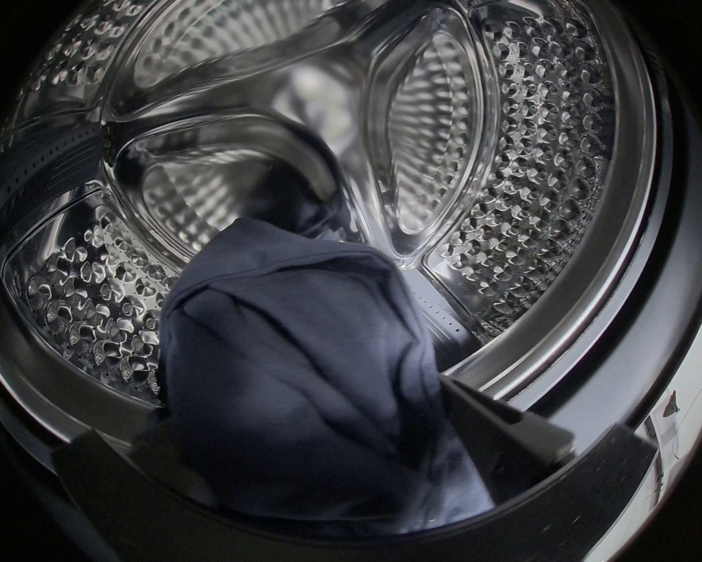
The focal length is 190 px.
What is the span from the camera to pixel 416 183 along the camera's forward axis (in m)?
0.23

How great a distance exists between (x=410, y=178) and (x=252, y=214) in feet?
0.69

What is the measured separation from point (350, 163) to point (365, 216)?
2.71 inches

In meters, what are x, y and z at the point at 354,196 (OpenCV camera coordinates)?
(0.004, -0.099, 0.213)

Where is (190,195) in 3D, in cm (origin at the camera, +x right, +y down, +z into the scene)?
(-18.7, -9.9, 16.8)

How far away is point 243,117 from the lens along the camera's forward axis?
128 mm

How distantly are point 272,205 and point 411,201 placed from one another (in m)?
0.19

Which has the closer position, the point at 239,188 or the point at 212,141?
the point at 212,141

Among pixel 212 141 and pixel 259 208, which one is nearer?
pixel 212 141

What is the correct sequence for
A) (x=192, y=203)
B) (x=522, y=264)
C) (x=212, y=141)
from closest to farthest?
(x=212, y=141) → (x=192, y=203) → (x=522, y=264)

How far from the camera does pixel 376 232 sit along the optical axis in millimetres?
256

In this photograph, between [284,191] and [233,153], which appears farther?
[284,191]

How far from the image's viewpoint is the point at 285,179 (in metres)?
0.20

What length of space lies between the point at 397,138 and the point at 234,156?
18.0 cm

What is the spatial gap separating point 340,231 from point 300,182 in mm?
78

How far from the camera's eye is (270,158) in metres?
0.17

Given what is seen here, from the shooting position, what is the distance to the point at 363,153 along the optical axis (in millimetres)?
180

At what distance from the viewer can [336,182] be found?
0.20m

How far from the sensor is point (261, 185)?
7.90 inches

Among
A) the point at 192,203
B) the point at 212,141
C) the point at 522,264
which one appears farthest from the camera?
the point at 522,264

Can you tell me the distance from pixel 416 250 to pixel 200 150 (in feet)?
1.05

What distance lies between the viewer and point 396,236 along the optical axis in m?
0.28

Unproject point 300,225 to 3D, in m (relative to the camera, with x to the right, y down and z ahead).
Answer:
(-0.067, -0.072, 0.242)
